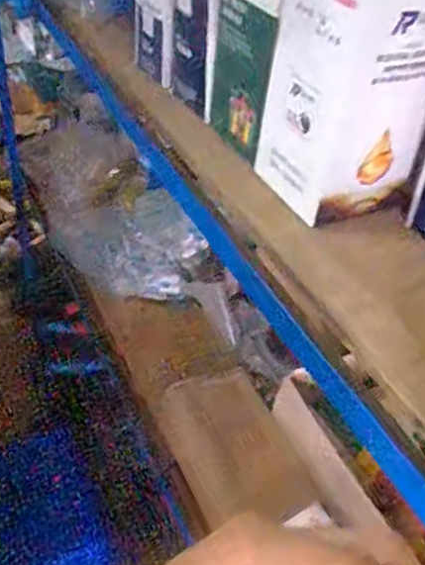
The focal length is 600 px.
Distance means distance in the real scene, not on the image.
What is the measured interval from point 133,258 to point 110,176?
0.815ft

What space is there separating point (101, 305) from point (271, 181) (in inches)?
28.68

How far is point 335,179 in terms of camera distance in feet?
1.617

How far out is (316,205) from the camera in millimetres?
501

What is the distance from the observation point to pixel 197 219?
3.722 ft

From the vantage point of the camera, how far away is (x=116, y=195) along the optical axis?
1.321 metres

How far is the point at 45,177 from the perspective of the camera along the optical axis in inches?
56.25

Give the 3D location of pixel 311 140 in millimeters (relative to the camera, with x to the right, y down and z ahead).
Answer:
(80, -116, 483)

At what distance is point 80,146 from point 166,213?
396 mm

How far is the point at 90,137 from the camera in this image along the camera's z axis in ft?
4.529

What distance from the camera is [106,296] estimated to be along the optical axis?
1.198m

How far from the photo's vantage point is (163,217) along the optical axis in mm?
1120

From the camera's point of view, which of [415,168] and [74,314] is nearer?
[415,168]

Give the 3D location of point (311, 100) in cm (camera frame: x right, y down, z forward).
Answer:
(7.9, -14.5, 47.0)

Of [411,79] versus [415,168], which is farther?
[415,168]

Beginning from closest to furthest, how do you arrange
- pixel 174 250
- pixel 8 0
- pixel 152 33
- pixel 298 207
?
pixel 298 207 → pixel 152 33 → pixel 8 0 → pixel 174 250

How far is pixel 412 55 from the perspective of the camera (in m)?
0.434

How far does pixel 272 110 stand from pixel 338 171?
0.083 metres

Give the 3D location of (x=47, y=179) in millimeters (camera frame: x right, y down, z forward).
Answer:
(-402, -250, 1433)

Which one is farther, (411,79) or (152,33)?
(152,33)

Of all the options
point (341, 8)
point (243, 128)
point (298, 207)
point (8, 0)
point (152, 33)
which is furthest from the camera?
point (8, 0)

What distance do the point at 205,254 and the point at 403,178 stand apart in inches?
25.69

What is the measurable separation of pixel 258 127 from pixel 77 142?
3.056 ft
